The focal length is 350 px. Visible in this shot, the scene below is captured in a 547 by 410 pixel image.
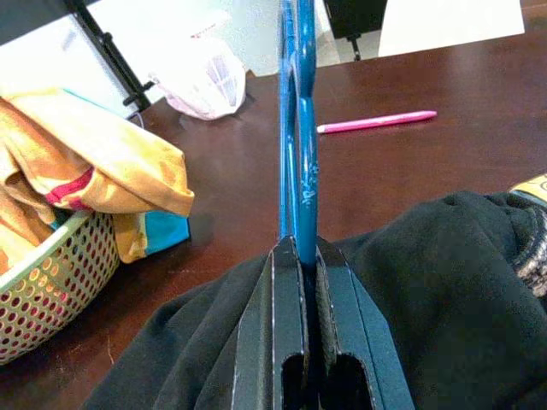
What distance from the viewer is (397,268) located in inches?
5.84

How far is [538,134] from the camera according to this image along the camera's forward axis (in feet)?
0.998

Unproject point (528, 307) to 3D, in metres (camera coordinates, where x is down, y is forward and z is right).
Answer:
(0.036, 0.111, 0.083)

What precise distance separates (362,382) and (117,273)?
0.361 metres

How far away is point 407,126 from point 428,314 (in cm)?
29.6

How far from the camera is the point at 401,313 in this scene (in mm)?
139

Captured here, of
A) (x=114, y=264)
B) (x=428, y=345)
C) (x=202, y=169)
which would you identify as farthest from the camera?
(x=202, y=169)

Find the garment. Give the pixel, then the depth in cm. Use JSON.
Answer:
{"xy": [427, 291], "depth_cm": 13.5}

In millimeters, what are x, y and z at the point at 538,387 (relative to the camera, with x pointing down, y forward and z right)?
(58, 105, 81)

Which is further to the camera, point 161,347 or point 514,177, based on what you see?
point 514,177

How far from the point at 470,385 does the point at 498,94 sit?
0.354 m

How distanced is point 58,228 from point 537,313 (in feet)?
1.045

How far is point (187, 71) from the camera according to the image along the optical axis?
1.883 feet

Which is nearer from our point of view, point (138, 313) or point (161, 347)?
point (161, 347)

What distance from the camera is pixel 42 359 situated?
0.315 m

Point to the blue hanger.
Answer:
(297, 128)

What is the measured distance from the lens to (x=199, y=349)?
0.180 m

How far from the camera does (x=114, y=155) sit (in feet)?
0.971

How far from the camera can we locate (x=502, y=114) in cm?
34.2
